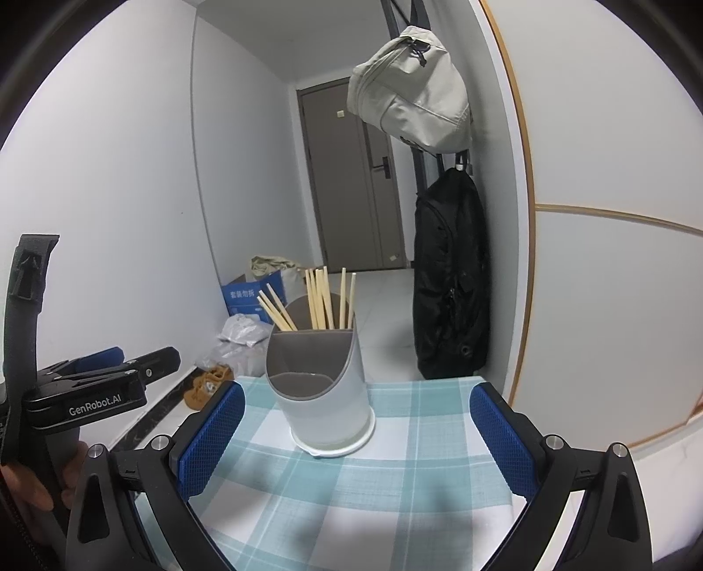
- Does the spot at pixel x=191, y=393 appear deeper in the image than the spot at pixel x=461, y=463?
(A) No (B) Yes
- (B) Yes
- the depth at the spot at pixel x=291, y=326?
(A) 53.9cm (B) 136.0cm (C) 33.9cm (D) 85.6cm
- (C) 33.9cm
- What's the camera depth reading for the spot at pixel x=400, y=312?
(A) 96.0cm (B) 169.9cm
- (B) 169.9cm
